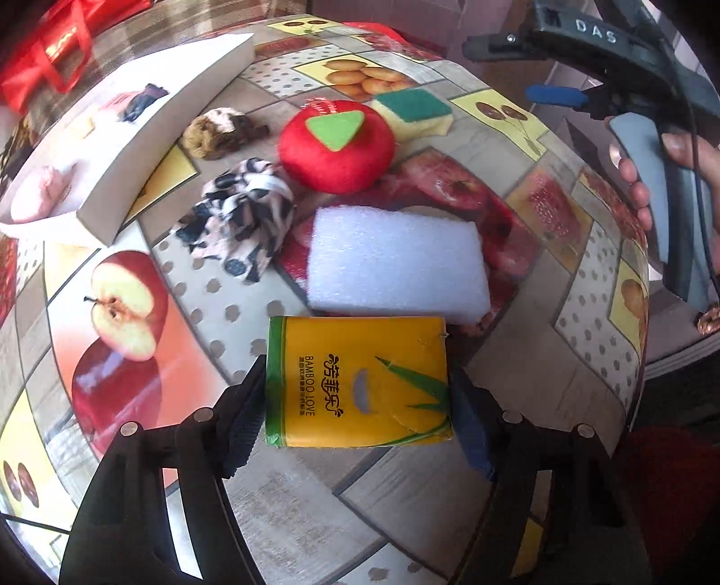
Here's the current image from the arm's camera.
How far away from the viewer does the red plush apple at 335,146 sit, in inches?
4.1 in.
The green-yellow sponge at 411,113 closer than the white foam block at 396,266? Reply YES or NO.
NO.
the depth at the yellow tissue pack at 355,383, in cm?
9.6 cm.
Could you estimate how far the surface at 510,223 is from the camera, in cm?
17.5 cm.
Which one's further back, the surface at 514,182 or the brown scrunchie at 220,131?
The surface at 514,182.
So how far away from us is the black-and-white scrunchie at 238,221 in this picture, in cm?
10.5 cm.
